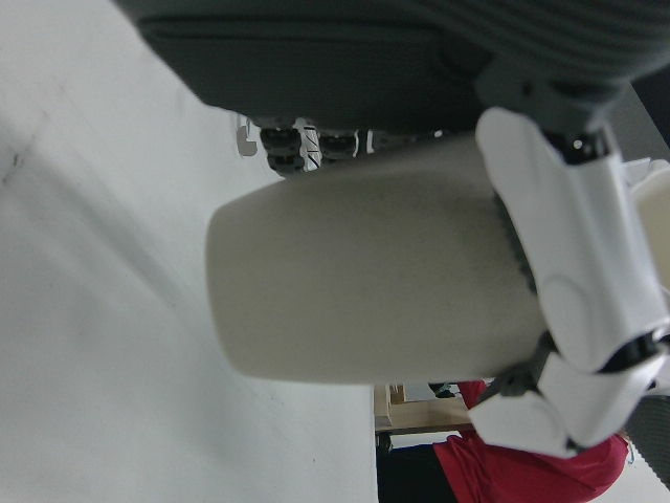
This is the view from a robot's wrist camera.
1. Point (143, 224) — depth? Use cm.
I'd estimate 33.9cm.
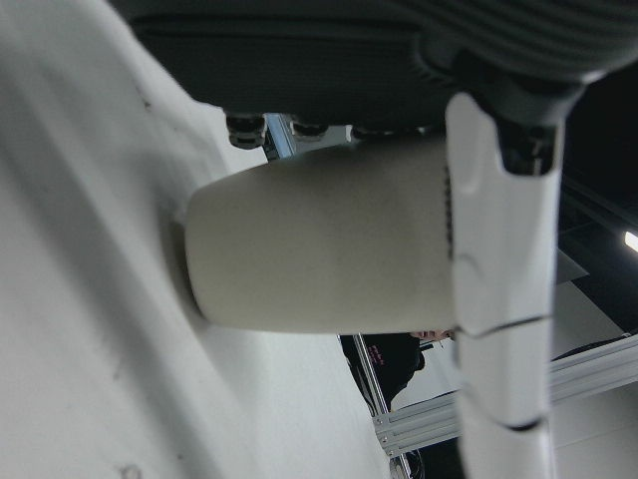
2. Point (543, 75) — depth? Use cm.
I'd estimate 6.3cm.
